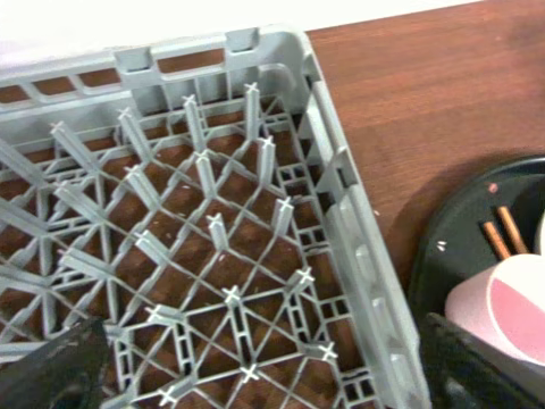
The gripper needs to line up with the pink cup at (x=517, y=305); what side-to-side move does that take? (in cm) Answer in JSON. Positive means left.
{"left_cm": -19.5}
What's the range from the camera to the pink cup at (x=517, y=305)? (in cm) Answer in JSON.
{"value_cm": 28.3}
